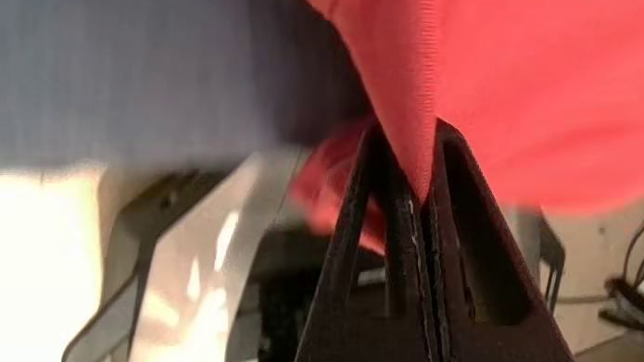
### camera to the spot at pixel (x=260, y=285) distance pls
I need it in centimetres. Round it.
60 centimetres

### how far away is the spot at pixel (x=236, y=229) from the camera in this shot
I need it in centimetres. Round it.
53 centimetres

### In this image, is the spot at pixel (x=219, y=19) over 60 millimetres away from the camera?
Yes

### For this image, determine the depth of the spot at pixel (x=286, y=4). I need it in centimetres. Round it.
15 centimetres

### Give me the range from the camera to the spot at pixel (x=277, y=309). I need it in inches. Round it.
25 inches

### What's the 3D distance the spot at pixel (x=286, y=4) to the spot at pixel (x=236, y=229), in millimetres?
396 millimetres

